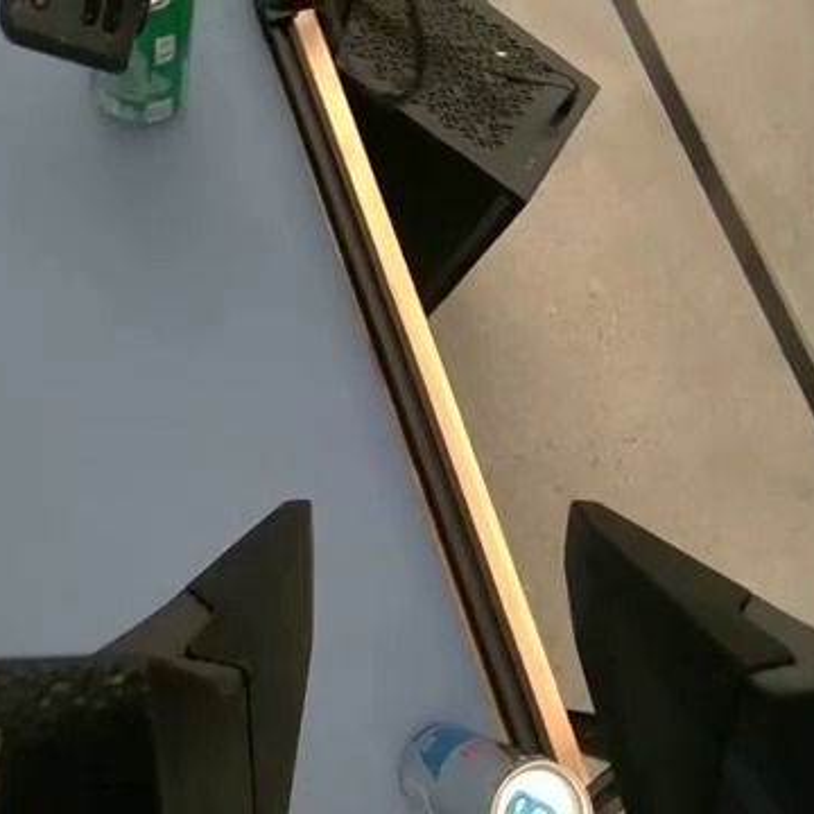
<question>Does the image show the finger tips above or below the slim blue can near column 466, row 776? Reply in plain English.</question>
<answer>The finger tips appear above the slim blue can near column 466, row 776 in the image.</answer>
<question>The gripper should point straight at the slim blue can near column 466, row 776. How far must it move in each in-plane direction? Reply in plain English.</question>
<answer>Approximately 1 inch right and 10 inches down.</answer>
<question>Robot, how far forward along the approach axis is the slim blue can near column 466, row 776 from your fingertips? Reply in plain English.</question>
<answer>About 7 inches along the axis.</answer>
